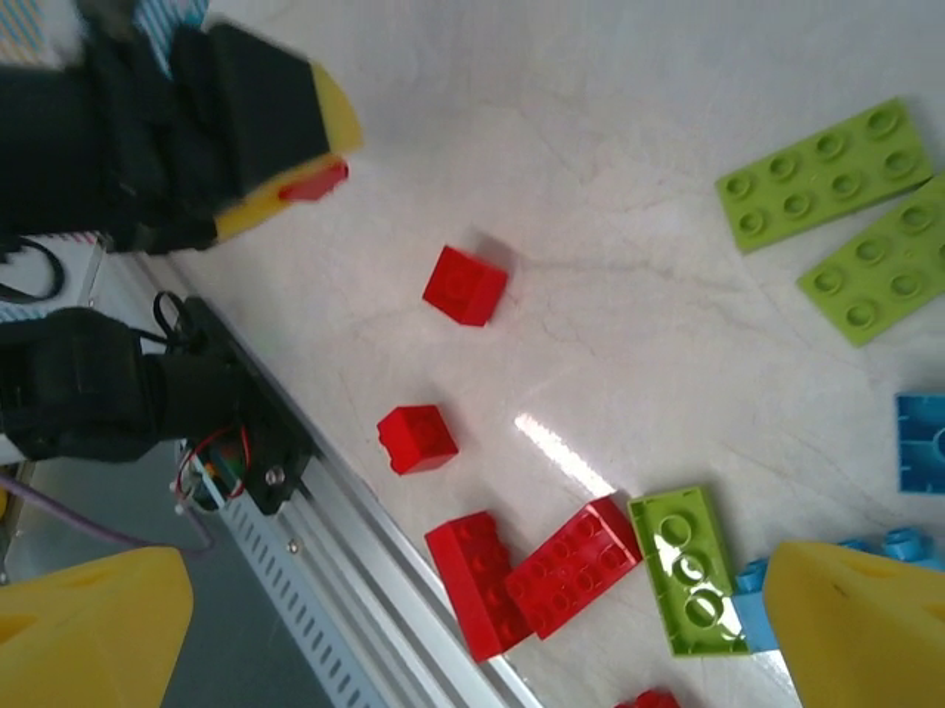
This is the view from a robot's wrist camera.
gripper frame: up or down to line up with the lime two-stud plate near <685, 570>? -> Move down.
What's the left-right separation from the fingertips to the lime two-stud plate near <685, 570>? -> Close to 0.09m to the right.
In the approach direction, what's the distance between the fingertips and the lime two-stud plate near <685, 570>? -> That'd be 0.10m.
